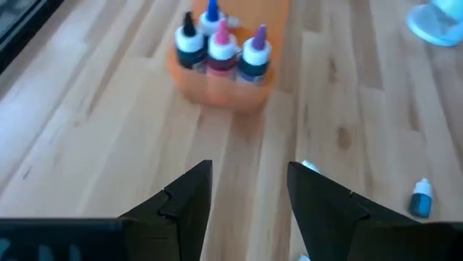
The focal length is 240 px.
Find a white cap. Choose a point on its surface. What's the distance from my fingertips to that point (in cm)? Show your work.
Where the fingertips would meet: pixel (254, 173), depth ≈ 11.0 cm
White cap: pixel (189, 43), depth ≈ 24.4 cm
Ahead = object depth - fingertip depth = 24.4 - 11.0 = 13.4 cm
Right of the fingertips ≈ -5.6 cm
Down from the fingertips ≈ -11.1 cm
Total distance = sqrt(ahead^2 + right^2 + down^2) = sqrt(13.4^2 + (-5.6)^2 + (-11.1)^2) = 18.3 cm
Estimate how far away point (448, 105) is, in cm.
35.9
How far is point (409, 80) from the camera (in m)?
0.38
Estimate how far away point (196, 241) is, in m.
0.08
